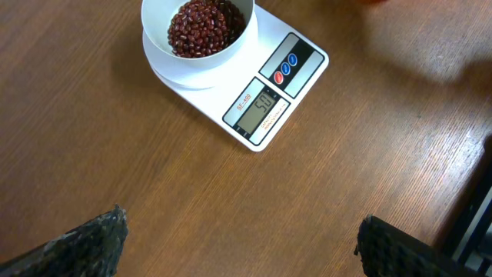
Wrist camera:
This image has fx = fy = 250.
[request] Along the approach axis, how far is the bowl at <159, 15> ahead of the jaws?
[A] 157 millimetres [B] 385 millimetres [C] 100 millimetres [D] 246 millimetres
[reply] [D] 246 millimetres
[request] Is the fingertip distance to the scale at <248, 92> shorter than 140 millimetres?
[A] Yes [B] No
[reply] [B] No
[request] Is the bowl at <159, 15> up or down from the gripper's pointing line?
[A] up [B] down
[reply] [A] up
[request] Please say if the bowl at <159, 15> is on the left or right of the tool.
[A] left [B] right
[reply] [A] left
